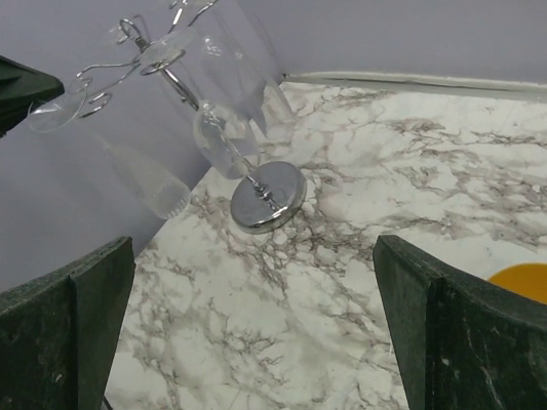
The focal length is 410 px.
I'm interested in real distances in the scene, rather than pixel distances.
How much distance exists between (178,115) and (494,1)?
0.593 metres

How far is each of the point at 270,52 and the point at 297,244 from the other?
20.94 inches

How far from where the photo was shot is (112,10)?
2.315ft

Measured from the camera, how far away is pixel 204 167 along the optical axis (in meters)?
0.918

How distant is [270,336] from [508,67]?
528 millimetres

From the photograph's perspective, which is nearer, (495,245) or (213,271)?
(495,245)

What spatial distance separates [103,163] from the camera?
0.768 meters

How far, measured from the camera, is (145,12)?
0.743m

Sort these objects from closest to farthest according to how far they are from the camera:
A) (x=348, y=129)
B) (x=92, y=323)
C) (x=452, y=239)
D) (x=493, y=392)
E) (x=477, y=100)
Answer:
(x=493, y=392) → (x=92, y=323) → (x=452, y=239) → (x=477, y=100) → (x=348, y=129)

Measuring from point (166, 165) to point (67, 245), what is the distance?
248 mm

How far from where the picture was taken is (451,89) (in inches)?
25.91

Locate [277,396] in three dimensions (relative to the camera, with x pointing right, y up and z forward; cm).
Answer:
(0.5, -23.4, 50.0)

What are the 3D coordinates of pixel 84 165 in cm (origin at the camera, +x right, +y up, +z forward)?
(-35.2, 7.4, 74.7)

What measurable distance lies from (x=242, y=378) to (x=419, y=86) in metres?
0.553

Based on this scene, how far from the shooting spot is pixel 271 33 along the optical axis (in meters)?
0.885

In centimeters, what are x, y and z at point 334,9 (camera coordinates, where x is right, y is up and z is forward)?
(11.0, 35.4, 71.7)

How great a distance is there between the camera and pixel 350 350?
48.8cm

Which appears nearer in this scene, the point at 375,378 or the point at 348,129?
the point at 375,378

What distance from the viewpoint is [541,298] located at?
286mm

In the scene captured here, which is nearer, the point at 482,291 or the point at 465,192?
the point at 482,291

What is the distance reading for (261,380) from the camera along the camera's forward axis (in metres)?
0.523

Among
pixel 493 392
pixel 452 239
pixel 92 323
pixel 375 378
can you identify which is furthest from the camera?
pixel 452 239

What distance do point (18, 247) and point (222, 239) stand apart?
0.362 meters
